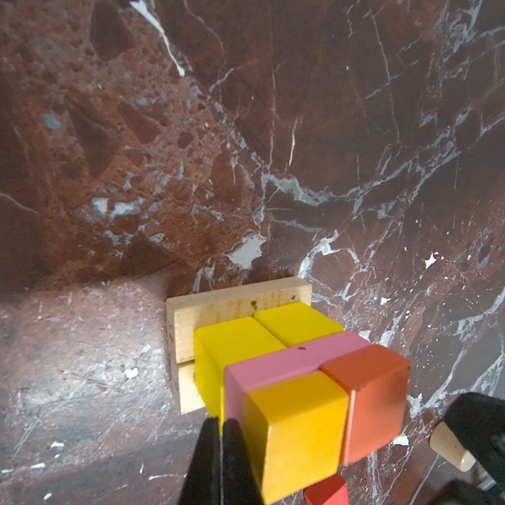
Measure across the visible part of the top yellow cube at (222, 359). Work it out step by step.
True span ≈ 3.8 cm
Endpoints: (198, 390), (255, 320)
Apparent span = √((255 - 198)² + (390 - 320)²) = 90 px
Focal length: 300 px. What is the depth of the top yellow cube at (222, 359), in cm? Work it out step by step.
Distance = focal length · true span / apparent span = 300 · 3.8 / 90 = 12.7 cm
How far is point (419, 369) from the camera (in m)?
0.255
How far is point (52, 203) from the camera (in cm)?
11.2
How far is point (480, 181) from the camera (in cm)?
22.7
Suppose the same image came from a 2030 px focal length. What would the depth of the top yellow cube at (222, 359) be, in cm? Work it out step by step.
Distance = focal length · true span / apparent span = 2030 · 3.8 / 90 = 85.7 cm
